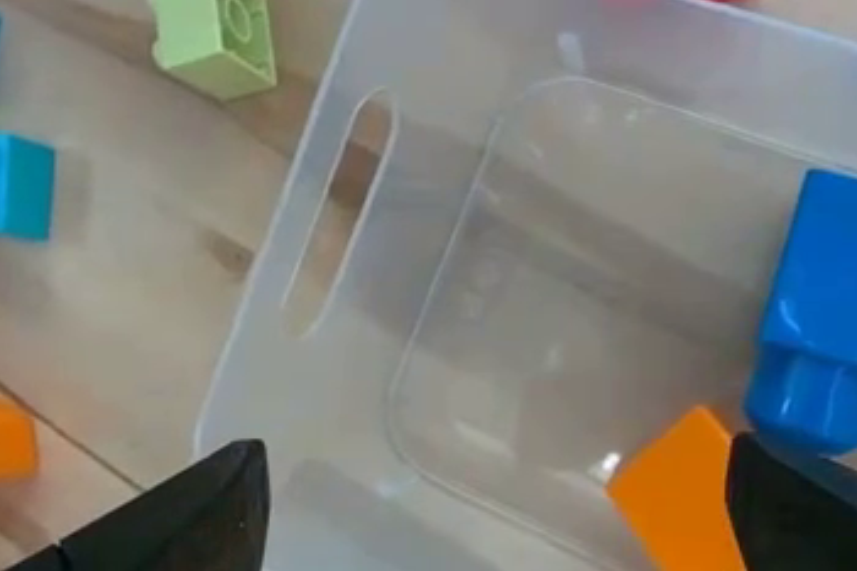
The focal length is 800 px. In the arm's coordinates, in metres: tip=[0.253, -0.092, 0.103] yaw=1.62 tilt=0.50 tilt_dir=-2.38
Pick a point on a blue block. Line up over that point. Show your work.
Blue block: at (848, 300)
Where the gripper would land: (624, 424)
Gap right in the image ≈ 0.051 m
Gap up in the image ≈ 0.030 m
Image right, in the arm's axes = (cos(yaw), sin(yaw)) = (cos(1.62), sin(1.62)) = (-0.049, 0.999)
Image up, in the arm's axes = (-sin(yaw), cos(yaw)) = (-0.999, -0.049)
Move = gap right * image right + gap up * image up = 0.051 * (-0.049, 0.999) + 0.030 * (-0.999, -0.049) = (-0.032, 0.049) m
Target = tip + move = (0.253, -0.092) + (-0.032, 0.049) = (0.221, -0.043) m
Length of the move = sqrt((-0.032)^2 + 0.049^2) = 0.059 m
Lined up before the move (within 0.02 m)? 0.059 >= 0.02, so no
